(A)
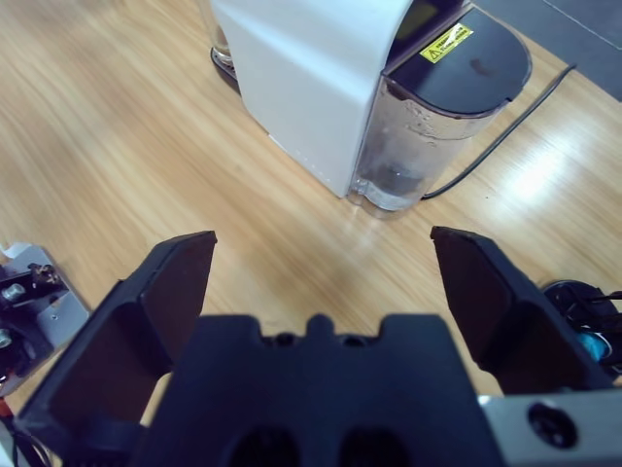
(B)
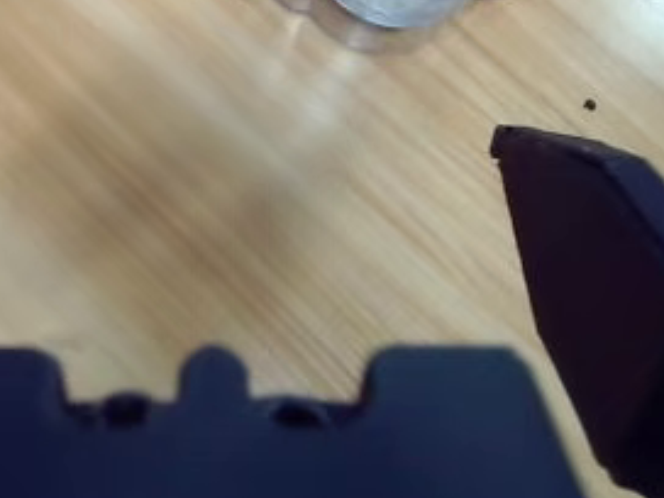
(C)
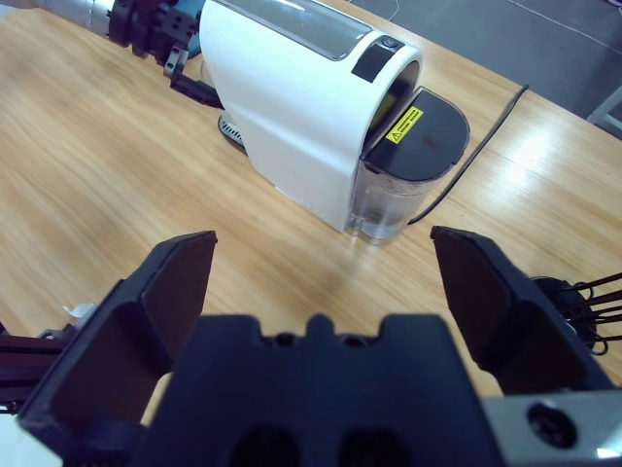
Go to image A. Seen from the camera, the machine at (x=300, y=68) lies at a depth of 22 cm.
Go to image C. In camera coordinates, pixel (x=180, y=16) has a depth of 34 cm.
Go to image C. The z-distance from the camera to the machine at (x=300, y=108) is 25 cm.
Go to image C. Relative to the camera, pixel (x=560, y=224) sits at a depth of 41 cm.
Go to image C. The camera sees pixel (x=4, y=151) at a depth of 46 cm.
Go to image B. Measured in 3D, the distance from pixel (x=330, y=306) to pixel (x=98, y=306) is 9 cm.
